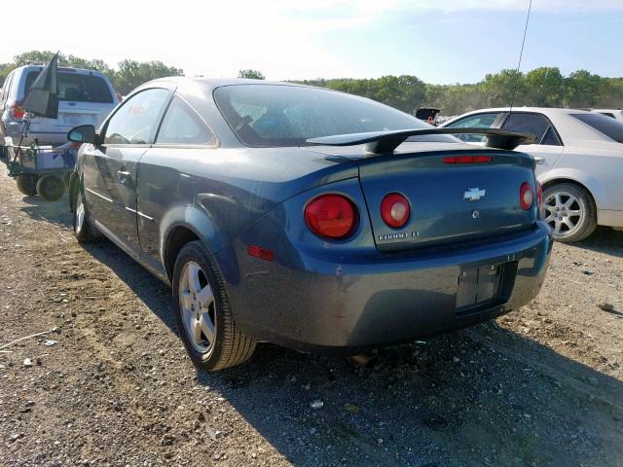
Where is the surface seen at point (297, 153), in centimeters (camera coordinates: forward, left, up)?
(219, 7, 37)

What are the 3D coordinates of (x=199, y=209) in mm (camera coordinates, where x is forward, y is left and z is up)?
(2430, 577, 122)

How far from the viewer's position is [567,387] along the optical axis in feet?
8.43

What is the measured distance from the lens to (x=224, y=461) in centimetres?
200

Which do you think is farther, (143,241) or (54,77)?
(54,77)

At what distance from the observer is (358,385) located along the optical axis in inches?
100

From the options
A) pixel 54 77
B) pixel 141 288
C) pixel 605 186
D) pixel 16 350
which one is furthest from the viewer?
pixel 54 77

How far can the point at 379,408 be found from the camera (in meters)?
2.36

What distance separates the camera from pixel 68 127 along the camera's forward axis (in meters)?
8.03

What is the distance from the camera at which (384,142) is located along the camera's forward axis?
2016 mm

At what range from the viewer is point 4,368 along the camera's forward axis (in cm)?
265

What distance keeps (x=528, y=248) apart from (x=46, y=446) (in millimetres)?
2409

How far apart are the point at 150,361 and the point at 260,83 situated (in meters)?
1.90

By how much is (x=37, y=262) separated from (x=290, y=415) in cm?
327

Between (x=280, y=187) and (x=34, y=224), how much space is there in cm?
502

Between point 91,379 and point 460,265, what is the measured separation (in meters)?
2.01

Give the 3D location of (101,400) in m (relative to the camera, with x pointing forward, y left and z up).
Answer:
(2.39, 1.06, -0.84)

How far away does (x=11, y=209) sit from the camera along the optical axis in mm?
6578

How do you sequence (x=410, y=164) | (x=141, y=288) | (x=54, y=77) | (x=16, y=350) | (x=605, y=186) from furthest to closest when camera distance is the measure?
1. (x=54, y=77)
2. (x=605, y=186)
3. (x=141, y=288)
4. (x=16, y=350)
5. (x=410, y=164)

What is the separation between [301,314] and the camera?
6.45 ft

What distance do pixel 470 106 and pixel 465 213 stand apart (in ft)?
202

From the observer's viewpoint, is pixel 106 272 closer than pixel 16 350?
No

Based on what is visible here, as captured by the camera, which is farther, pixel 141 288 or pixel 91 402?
pixel 141 288
